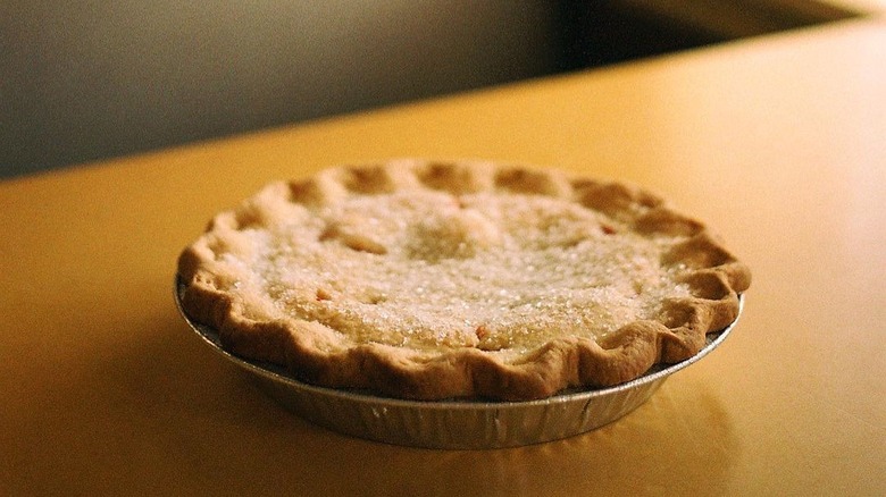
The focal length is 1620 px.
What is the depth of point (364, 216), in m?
0.779
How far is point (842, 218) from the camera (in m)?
0.889
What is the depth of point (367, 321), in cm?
66.9
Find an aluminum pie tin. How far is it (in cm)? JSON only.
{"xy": [457, 411], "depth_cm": 62.6}
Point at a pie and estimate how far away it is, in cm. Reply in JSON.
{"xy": [459, 281], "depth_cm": 72.0}
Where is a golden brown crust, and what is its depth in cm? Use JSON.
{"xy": [465, 360], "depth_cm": 62.0}
